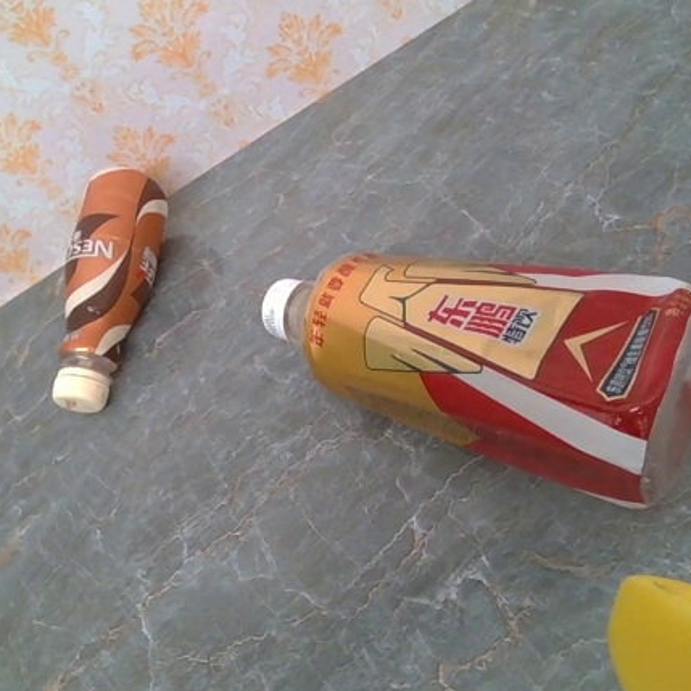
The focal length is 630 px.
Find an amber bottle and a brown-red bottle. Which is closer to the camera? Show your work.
Amber bottle: at (500, 376), depth ~ 20.2 cm
Brown-red bottle: at (108, 277), depth ~ 39.3 cm
Depths: 20.2 < 39.3
Closer: amber bottle
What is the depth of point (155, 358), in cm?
39.6
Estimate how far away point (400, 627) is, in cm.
23.8
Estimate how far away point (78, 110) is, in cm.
44.6
